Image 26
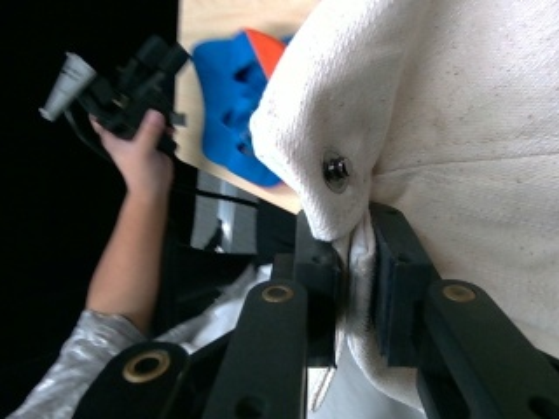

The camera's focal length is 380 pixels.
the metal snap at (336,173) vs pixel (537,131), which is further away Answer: pixel (537,131)
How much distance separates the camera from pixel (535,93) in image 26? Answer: approx. 13.2 cm
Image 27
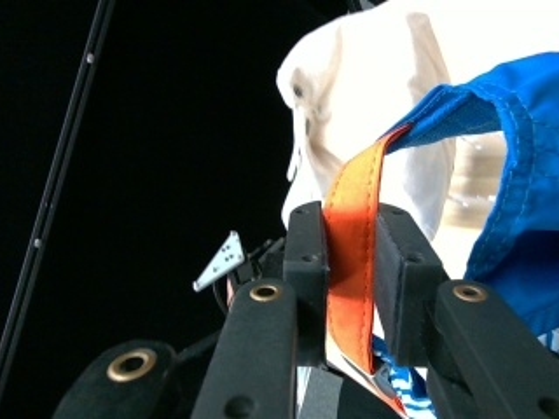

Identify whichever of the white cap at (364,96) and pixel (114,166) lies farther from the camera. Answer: pixel (114,166)
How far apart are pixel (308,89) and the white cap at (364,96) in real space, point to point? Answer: approx. 4.4 cm
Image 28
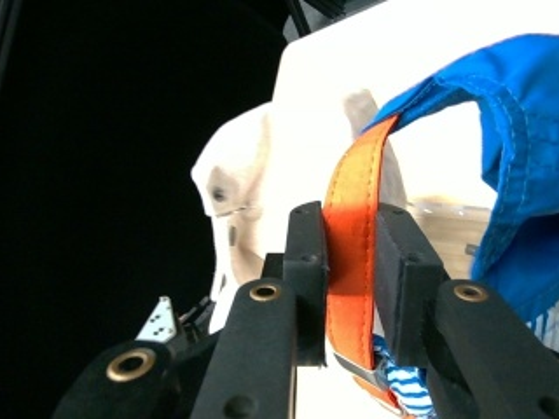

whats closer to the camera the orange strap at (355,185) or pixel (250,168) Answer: the orange strap at (355,185)
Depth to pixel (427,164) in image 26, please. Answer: approx. 14.8 cm
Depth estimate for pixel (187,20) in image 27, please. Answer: approx. 125.4 cm
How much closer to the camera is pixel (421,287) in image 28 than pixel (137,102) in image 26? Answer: 38.7 cm
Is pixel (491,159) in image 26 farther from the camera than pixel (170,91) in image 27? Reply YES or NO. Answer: NO
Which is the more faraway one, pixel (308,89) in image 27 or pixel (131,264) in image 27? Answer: pixel (131,264) in image 27
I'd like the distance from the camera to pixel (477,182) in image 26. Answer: approx. 14.4 cm
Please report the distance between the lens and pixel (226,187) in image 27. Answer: approx. 136.7 cm
